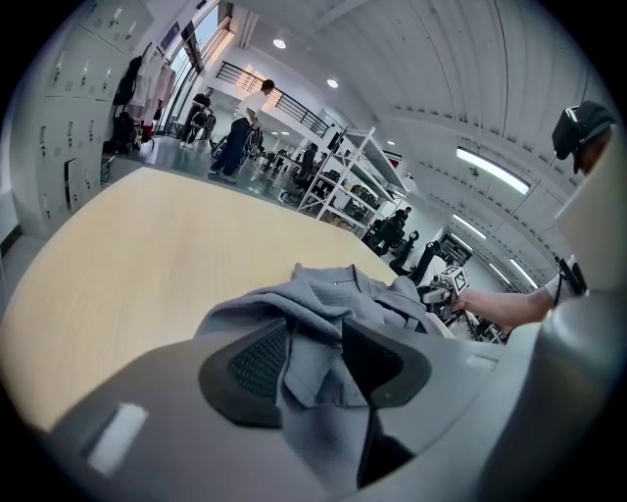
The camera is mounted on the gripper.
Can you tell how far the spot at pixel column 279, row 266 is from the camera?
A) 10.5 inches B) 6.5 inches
A) 10.5 inches

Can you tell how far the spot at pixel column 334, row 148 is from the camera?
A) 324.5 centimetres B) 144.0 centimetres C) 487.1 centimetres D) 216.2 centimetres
D) 216.2 centimetres

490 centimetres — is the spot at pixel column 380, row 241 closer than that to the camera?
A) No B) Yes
B) Yes

